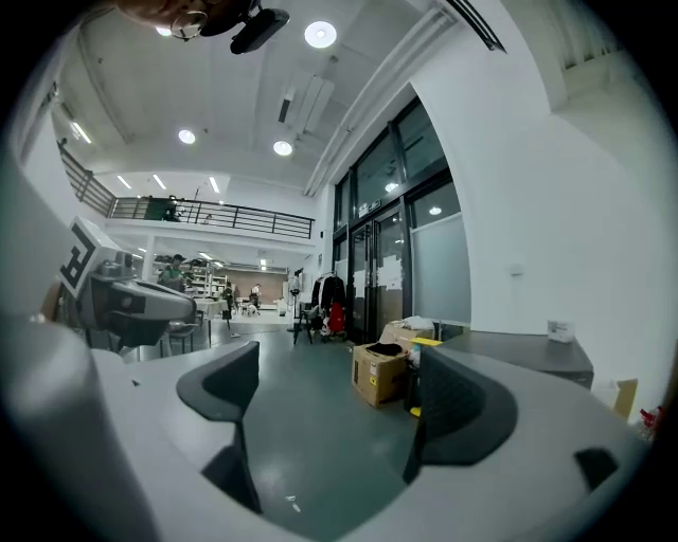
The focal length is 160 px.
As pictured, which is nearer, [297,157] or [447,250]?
[447,250]

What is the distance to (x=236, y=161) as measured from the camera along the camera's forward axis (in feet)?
14.040

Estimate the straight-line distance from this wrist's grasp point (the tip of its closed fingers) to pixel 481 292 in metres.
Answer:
1.525

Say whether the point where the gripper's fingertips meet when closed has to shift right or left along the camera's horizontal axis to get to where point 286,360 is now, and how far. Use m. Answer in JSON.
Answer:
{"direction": "left", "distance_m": 0.785}

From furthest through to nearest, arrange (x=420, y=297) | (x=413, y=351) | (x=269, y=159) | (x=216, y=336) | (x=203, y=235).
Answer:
(x=269, y=159) → (x=203, y=235) → (x=216, y=336) → (x=420, y=297) → (x=413, y=351)

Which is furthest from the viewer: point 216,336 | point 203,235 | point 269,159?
point 269,159

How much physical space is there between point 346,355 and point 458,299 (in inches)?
75.57

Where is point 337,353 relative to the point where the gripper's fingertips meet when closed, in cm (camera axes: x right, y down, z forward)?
(-2.3, 143.0, 250.0)

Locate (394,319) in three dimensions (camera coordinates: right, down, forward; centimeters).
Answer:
(86.6, 78.9, 235.2)

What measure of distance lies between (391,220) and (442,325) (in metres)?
1.840

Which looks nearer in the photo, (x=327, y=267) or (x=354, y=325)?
(x=354, y=325)

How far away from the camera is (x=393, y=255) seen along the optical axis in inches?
99.27

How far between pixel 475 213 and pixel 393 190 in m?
1.653

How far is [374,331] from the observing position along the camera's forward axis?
2.725 metres

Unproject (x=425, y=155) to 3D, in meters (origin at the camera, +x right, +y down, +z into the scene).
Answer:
(1.417, -1.872, 2.107)

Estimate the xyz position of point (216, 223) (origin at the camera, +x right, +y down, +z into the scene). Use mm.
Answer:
(-4002, -1469, 4368)

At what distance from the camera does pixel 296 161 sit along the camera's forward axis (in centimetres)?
493.6

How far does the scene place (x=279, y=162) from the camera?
492.1 cm

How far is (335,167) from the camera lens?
4.459 metres

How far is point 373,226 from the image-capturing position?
9.858ft

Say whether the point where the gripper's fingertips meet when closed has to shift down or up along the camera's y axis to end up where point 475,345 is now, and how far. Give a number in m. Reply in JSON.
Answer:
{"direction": "down", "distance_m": 0.289}

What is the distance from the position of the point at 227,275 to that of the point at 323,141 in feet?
20.539

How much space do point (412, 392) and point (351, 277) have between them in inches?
105.24

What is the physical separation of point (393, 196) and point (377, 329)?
2.335 meters

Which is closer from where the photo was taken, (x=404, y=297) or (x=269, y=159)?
(x=404, y=297)

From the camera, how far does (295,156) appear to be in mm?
4704

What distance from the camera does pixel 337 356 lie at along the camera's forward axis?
2.455 meters
